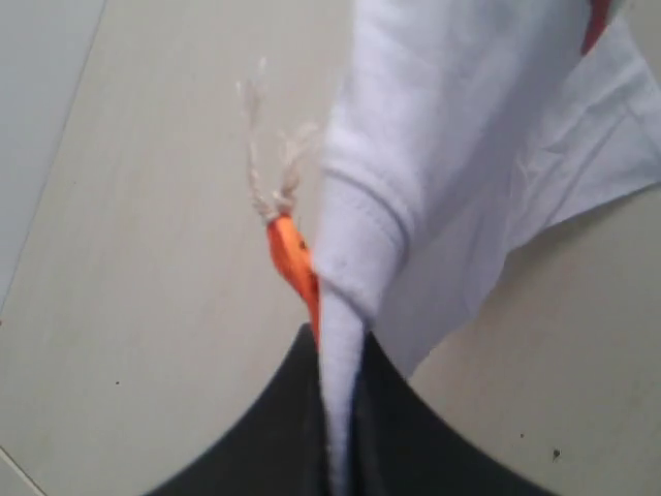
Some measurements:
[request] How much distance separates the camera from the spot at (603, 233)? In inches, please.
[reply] 13.8 in
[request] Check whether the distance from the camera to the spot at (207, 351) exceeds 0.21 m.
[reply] Yes
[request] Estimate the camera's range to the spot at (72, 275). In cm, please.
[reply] 57.9 cm
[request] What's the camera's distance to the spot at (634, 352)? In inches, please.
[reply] 13.4 in
